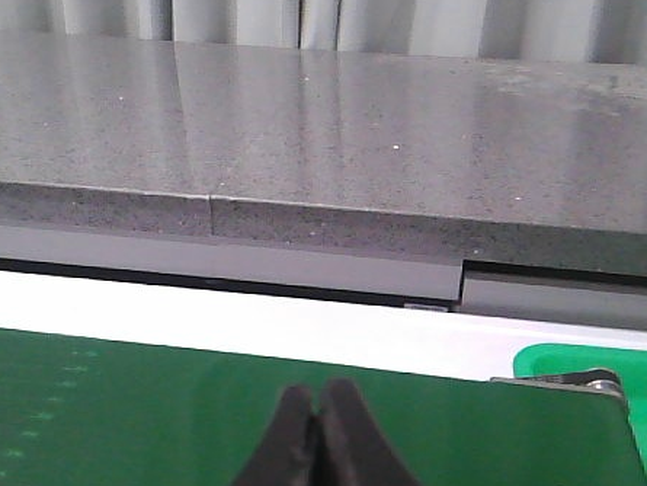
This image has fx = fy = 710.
The camera's distance to the spot at pixel (391, 483) comes out to 3.2 in.
The distance between the lens and the spot at pixel (60, 328) is 23.4 in.
The direct distance between the spot at pixel (391, 483) and the spot at pixel (364, 172) works out to 23.5 in.
The depth at the spot at pixel (345, 277) is 25.1 in.
Of the pair the spot at pixel (463, 393) and the spot at pixel (354, 227), the one farther out is the spot at pixel (354, 227).
The distance from the camera to the spot at pixel (589, 168) is 27.5 in.
The camera sees the spot at pixel (364, 172) at a depth of 26.4 in.
